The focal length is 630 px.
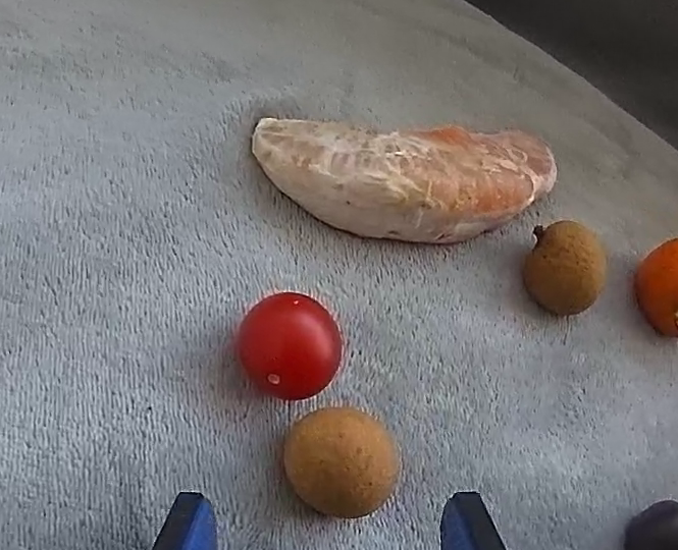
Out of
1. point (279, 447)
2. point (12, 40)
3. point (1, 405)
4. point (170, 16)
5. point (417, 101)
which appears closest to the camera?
point (1, 405)

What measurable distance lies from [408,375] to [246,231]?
0.194 feet

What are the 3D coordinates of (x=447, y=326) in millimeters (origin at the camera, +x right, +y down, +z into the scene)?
(31, 15, 180)

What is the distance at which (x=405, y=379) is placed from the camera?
6.58 inches

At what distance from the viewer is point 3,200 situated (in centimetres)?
14.7

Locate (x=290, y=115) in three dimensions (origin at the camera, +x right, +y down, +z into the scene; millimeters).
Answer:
(-15, -50, 193)

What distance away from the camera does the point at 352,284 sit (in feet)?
0.574

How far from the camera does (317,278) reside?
0.565ft

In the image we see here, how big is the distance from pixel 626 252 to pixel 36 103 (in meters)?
0.213

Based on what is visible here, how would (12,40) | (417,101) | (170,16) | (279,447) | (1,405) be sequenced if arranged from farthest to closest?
1. (417,101)
2. (170,16)
3. (12,40)
4. (279,447)
5. (1,405)

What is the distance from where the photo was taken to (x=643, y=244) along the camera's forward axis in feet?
0.765

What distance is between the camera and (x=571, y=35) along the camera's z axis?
0.287 metres

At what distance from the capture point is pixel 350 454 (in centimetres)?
13.3

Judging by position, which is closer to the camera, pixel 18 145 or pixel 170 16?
pixel 18 145

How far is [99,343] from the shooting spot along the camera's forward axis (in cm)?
14.0

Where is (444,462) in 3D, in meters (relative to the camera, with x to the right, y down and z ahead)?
(0.028, 0.049, 0.160)

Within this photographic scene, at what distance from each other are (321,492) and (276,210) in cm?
8.2

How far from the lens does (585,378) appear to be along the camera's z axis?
0.631 ft

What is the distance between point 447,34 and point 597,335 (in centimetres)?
13.4

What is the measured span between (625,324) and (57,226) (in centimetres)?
18.7

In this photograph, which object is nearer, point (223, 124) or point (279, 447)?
point (279, 447)

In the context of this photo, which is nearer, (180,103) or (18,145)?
(18,145)

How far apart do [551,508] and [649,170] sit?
17.1 cm
